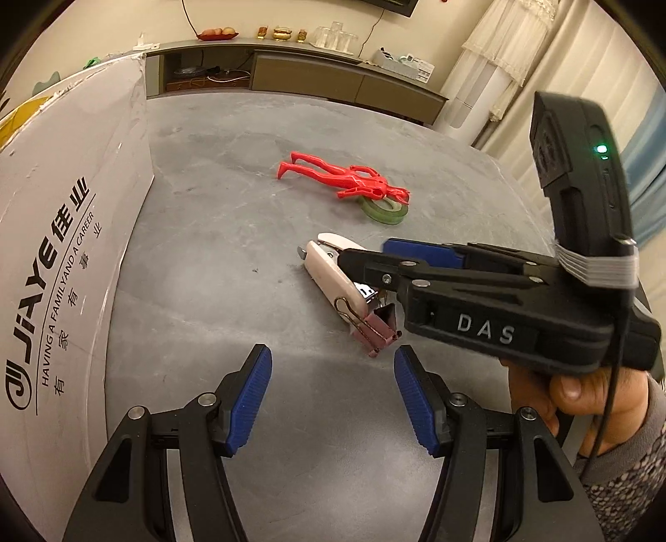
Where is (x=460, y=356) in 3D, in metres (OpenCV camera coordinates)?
(0.097, 0.056, 0.172)

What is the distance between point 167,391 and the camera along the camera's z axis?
10.8cm

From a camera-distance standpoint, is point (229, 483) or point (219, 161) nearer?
point (229, 483)

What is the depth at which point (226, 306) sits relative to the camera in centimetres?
14.4

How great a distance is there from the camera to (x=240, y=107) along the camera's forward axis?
287mm

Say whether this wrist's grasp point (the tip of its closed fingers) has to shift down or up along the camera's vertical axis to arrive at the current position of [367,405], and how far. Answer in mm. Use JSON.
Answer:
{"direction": "down", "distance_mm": 37}

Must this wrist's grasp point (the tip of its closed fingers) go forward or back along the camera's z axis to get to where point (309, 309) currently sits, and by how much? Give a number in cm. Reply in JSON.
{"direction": "forward", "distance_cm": 2.8}

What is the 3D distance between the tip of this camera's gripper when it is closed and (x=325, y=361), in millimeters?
18

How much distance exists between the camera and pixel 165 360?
0.12 metres

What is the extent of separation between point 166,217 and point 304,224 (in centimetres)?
11.1

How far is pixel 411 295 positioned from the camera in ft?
0.27

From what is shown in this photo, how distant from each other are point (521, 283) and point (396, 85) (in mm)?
1523

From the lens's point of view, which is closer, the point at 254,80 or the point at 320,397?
the point at 320,397

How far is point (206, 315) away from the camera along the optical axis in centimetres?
13.7

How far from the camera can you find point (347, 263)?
0.15 metres

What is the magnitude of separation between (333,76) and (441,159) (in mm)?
1084

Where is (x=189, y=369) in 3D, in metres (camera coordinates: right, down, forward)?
(-0.078, 0.048, 0.119)

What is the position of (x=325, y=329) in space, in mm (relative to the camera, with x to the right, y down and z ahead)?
(-4, 29, 155)

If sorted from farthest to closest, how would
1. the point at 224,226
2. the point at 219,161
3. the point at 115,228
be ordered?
the point at 219,161 → the point at 224,226 → the point at 115,228

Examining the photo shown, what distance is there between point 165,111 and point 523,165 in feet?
6.28

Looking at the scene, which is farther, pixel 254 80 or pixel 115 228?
pixel 254 80

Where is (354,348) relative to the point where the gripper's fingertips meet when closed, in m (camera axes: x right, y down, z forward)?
(0.014, 0.006, 0.023)

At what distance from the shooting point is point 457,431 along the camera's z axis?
6.1 cm

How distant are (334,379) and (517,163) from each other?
75.80 inches

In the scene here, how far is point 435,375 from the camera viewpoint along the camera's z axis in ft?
0.29

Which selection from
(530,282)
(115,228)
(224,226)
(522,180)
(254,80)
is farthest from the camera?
(522,180)

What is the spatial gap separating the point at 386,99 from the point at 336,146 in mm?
1301
